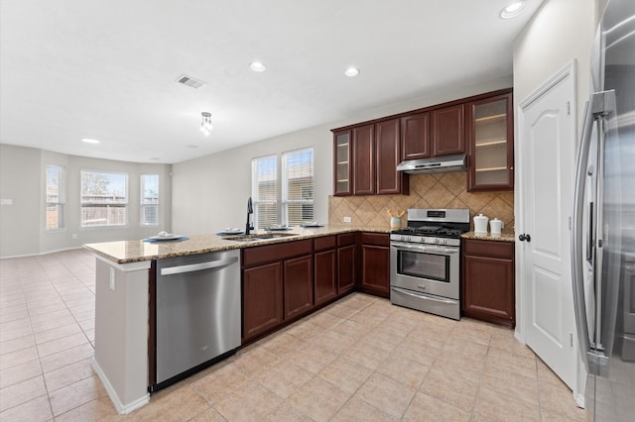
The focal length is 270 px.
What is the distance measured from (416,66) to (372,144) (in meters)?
1.15

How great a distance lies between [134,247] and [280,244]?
1172 mm

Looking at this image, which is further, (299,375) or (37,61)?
(37,61)

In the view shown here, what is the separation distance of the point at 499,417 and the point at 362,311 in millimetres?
1654

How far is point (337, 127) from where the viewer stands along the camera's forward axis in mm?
4758

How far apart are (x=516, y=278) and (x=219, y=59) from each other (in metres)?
3.61

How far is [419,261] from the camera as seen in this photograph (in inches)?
124

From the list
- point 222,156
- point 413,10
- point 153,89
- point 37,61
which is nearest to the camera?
point 413,10

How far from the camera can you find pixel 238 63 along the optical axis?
2.87 m

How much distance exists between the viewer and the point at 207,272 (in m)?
1.99

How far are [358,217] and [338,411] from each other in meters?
3.07

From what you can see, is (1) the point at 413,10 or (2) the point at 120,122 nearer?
(1) the point at 413,10

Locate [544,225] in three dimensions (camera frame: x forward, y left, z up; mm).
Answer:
(2074, -1752, -111)

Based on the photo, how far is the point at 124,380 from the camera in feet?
5.28

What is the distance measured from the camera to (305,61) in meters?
2.86

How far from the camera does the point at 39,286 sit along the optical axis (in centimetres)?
415

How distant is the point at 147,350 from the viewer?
1691mm

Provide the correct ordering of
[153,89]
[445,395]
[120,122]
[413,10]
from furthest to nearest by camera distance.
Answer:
1. [120,122]
2. [153,89]
3. [413,10]
4. [445,395]

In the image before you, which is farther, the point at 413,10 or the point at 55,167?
the point at 55,167

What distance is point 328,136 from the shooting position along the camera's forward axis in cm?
488

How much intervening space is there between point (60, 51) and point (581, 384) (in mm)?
4940

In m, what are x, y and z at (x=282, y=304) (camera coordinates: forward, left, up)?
(2.64, 0.35, -0.92)

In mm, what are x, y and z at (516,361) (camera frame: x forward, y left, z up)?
(2105, -1560, -1179)
